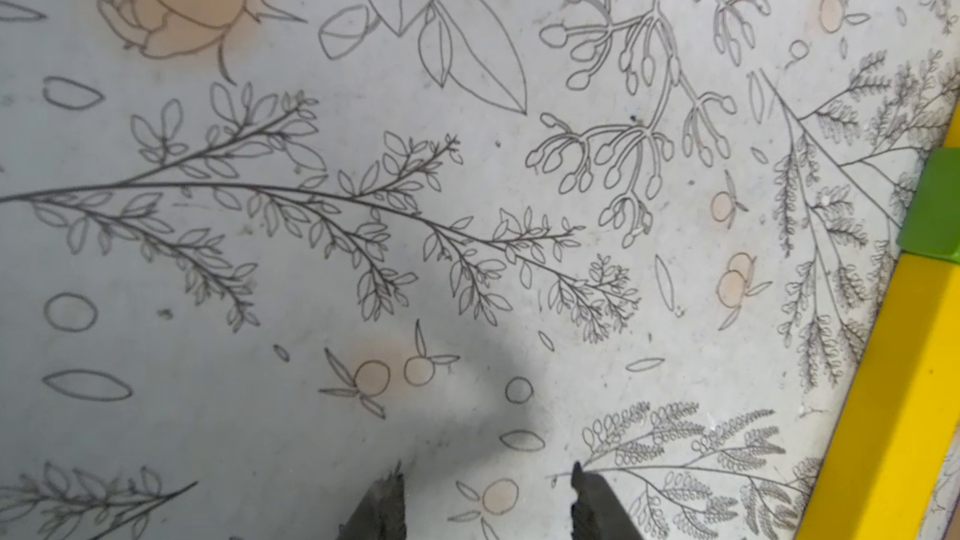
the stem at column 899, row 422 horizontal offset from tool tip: right: 115 millimetres
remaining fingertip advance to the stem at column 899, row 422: 33 millimetres
